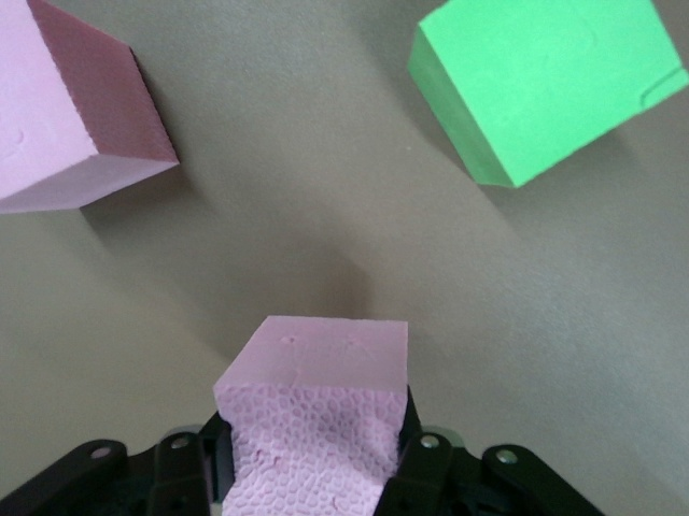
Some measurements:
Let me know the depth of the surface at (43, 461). The surface at (43, 461) is at a depth of 0.249 m.
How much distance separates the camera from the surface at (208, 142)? Along the camera's viewing axis, the surface at (208, 142) is 0.202 m out.
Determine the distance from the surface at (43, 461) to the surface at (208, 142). Straight-line distance, the surface at (43, 461) to the surface at (208, 142): 0.217 m.
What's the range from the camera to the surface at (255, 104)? The camera's distance to the surface at (255, 104) comes out to 0.197 m.
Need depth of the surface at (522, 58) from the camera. Relative to the camera, the surface at (522, 58) sits at a depth of 0.130 m.
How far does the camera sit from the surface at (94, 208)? The camera sees the surface at (94, 208) at a depth of 0.214 m.
